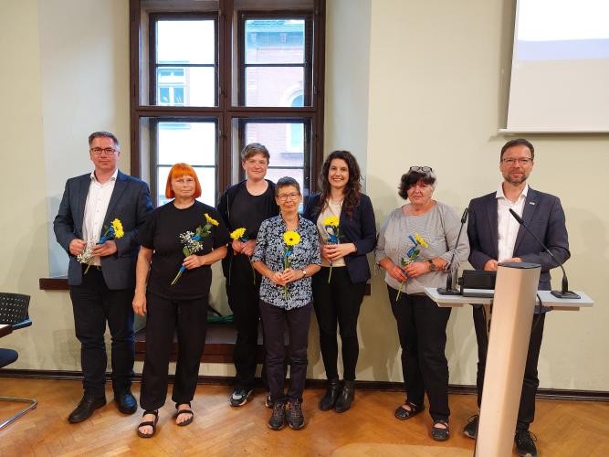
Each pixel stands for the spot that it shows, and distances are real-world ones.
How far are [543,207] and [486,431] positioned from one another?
1.34 m

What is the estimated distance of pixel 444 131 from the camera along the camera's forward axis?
295cm

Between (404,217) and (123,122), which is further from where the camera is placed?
(123,122)

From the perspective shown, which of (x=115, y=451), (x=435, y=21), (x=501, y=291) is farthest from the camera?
(x=435, y=21)

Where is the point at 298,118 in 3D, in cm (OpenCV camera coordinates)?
(-6, -100, 386)

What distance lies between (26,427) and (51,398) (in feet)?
1.26

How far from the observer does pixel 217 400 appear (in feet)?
9.54

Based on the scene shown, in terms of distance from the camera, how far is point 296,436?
8.02 ft

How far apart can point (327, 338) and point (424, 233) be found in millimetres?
900

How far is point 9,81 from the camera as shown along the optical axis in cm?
309

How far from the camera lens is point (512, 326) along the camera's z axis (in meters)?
1.28

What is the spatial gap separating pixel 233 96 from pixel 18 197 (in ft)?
6.23

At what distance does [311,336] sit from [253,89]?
2.30 metres

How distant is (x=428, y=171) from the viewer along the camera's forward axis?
7.82 ft

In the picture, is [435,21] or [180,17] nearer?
[435,21]

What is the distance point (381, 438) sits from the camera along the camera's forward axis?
2463 millimetres

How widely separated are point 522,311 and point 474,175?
1860 millimetres

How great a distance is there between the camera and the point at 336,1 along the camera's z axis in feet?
11.8

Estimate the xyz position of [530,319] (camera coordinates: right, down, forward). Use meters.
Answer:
(0.69, 0.28, 1.30)

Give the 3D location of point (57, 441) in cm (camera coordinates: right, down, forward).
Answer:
(-139, 120, 239)

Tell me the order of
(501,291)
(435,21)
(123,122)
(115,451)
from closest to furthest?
(501,291), (115,451), (435,21), (123,122)

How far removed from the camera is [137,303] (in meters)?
2.47

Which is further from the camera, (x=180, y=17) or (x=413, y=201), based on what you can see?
(x=180, y=17)
